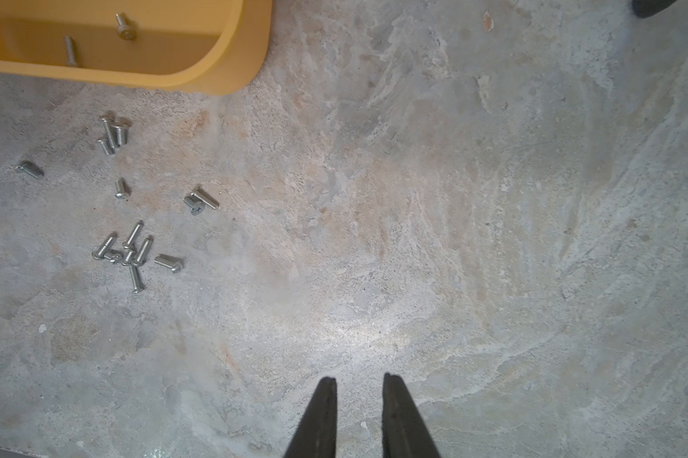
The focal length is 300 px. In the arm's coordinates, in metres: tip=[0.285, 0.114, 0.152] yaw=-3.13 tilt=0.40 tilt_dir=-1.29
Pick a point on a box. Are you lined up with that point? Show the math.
Box: pixel (241, 31)
Spot straight below the gripper: (381, 273)
Gap right in the picture: about -0.077 m
Gap up in the picture: about 0.142 m
Picture right, in the arm's axes = (cos(yaw), sin(yaw)) = (cos(-3.13), sin(-3.13)) = (-1.000, -0.012)
Picture up, in the arm's axes = (-sin(yaw), cos(yaw)) = (0.012, -1.000)
Move = gap right * picture right + gap up * picture up = -0.077 * (-1.000, -0.012) + 0.142 * (0.012, -1.000) = (0.079, -0.141) m
Target = tip + move = (0.285, 0.114) + (0.079, -0.141) = (0.364, -0.027) m
Length of the move = sqrt(0.079^2 + (-0.141)^2) = 0.162 m
Lined up (within 0.02 m)? 0.162 >= 0.02, so no
